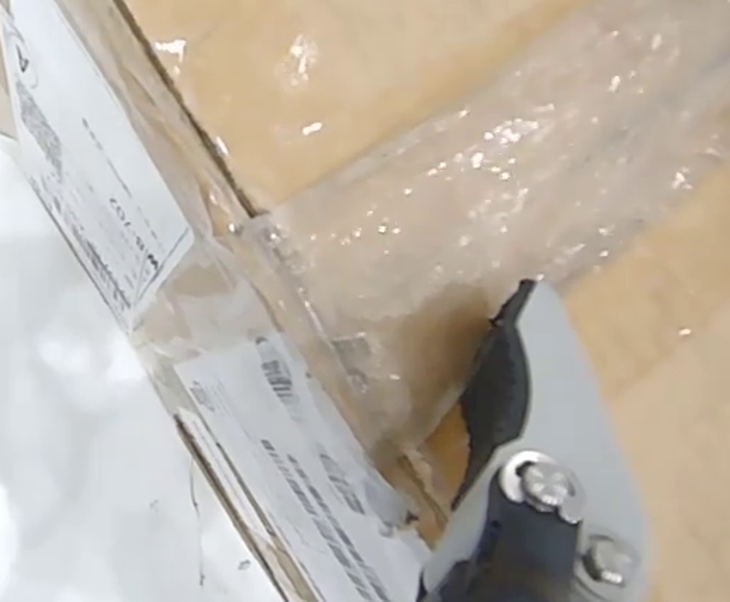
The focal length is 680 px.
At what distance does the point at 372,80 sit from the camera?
0.410 ft

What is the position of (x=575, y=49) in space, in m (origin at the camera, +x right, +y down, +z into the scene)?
(0.040, -0.049, 0.146)

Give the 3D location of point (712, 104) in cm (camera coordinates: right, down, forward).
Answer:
(6.9, -4.0, 15.9)

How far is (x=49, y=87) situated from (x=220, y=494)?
163 millimetres

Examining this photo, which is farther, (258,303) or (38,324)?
(38,324)

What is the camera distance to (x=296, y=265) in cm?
11.3

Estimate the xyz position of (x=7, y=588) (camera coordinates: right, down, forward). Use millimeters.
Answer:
(-121, 103, 215)

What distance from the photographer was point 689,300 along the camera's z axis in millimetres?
147

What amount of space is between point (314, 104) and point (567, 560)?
77 millimetres

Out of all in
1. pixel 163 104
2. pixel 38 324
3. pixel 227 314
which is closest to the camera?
pixel 163 104

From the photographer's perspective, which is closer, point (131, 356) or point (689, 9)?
point (689, 9)

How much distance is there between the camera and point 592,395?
0.111m

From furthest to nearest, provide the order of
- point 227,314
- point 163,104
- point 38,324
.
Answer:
point 38,324 > point 227,314 > point 163,104

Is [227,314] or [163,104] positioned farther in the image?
[227,314]

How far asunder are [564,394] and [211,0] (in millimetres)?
83

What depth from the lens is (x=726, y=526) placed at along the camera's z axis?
14.0cm

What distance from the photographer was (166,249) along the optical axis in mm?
146

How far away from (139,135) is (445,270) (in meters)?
0.062

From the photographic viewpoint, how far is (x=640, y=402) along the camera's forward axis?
0.451ft

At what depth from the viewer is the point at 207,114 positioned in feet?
0.360

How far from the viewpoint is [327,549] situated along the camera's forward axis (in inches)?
6.68

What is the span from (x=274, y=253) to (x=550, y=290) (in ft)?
0.151

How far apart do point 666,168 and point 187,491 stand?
0.185 meters
